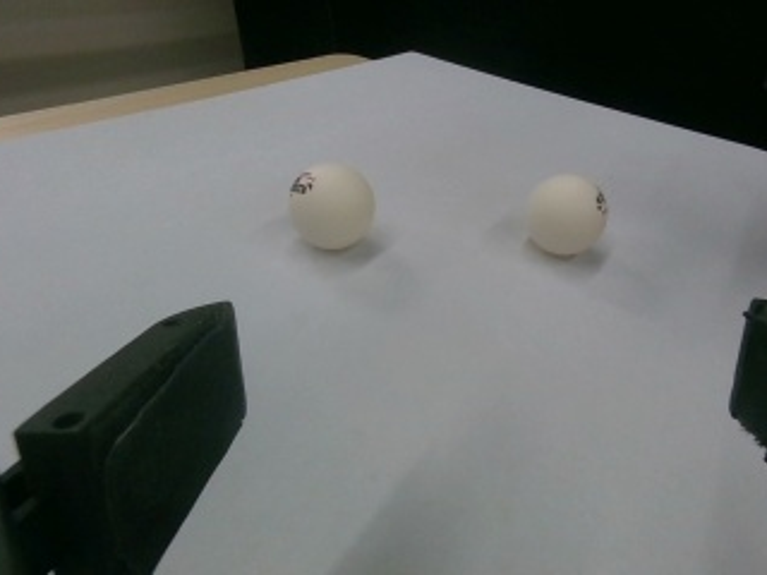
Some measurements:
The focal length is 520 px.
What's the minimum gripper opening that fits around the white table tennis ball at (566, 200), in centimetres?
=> 3.5 cm
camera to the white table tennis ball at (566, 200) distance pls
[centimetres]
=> 24.2 cm
